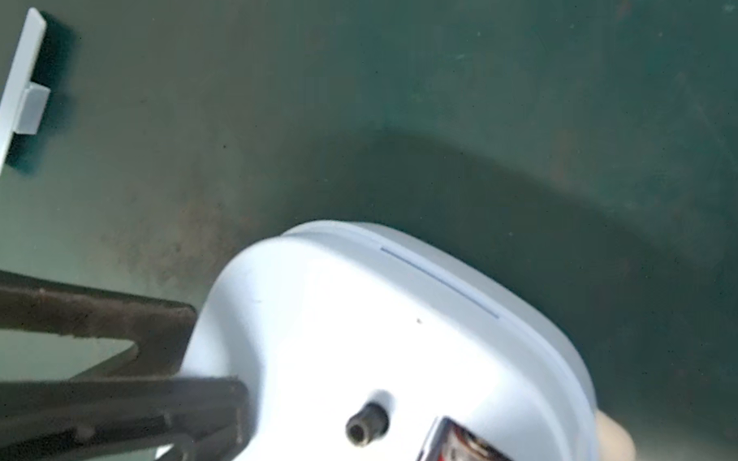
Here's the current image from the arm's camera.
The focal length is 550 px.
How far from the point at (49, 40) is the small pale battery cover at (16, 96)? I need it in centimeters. 2.2cm
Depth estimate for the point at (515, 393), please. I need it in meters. 0.096m
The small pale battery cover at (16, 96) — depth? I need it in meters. 0.202m
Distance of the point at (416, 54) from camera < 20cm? yes
